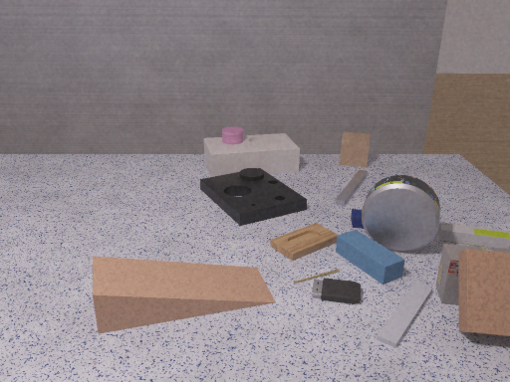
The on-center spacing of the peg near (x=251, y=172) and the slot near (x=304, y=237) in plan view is 18.2 centimetres.
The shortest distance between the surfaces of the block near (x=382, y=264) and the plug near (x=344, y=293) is 2.6 centimetres.
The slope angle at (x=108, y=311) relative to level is 90°.
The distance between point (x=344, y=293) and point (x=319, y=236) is 12.0 centimetres.
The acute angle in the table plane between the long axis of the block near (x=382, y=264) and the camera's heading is 31°.
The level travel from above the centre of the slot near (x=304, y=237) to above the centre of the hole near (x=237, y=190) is 14.3 centimetres.
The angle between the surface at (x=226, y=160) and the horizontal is 90°.
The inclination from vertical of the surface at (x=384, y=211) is 0°.
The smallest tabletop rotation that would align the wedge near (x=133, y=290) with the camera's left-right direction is 17°.
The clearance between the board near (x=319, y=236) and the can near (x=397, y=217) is 3.1 centimetres.
